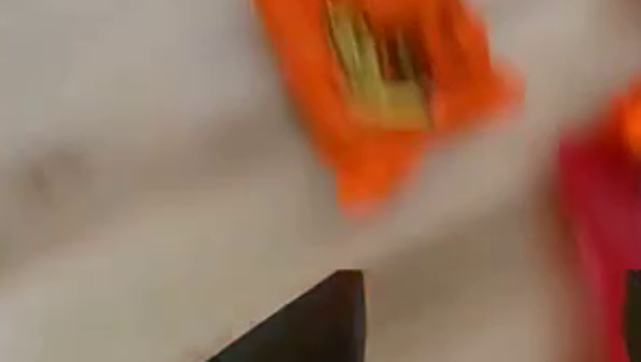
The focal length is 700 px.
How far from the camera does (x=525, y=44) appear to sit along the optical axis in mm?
176

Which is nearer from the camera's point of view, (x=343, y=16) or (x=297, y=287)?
(x=343, y=16)

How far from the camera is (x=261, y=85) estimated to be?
0.171m

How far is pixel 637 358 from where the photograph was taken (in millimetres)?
84

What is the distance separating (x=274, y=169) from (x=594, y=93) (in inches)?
3.40

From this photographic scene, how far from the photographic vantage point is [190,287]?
0.171 metres

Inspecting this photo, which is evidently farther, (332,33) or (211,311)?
(211,311)

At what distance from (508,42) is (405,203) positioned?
1.96 inches

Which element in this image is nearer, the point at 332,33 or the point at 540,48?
the point at 332,33

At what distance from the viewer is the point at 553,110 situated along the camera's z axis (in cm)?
17.7

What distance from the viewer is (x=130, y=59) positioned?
0.169 m

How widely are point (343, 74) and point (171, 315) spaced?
70 millimetres

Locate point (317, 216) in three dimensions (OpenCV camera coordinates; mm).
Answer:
(0, 9, 173)

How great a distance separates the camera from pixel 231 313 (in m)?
0.172

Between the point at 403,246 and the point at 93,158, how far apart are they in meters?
0.076

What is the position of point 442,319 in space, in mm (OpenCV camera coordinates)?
(32, 36, 177)

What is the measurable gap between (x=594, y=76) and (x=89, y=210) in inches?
5.12

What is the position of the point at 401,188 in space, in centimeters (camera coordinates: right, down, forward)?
(2.1, 0.2, 17.4)

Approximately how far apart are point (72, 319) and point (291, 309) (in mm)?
96

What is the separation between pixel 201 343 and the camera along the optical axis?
0.172 metres

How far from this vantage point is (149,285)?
171 mm
